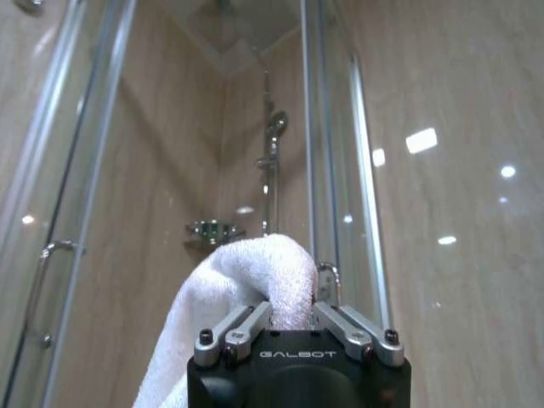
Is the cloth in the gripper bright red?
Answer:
No, the cloth is white.
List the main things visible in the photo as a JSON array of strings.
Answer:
["black and silver gripper", "white cloth", "glass shower panels", "metal door handles", "hand shower", "vertical shower rail", "wall-mounted metal fixture", "beige walls"]
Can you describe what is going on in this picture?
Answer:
A gripper marked GALBOT is holding a white cloth in front of a glass shower enclosure. Inside the shower are beige walls, a hand shower on a vertical rail and a metal fixture on the wall. Bright lights are reflected on the shiny surfaces.
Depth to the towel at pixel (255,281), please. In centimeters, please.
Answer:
About 20.7cm
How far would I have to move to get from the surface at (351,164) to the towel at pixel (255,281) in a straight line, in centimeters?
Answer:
About 90.6cm
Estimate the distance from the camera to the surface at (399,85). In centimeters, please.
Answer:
About 114.0cm
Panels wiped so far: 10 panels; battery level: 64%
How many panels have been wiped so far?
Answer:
10 panels have been wiped so far.
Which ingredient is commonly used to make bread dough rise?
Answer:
Yeast
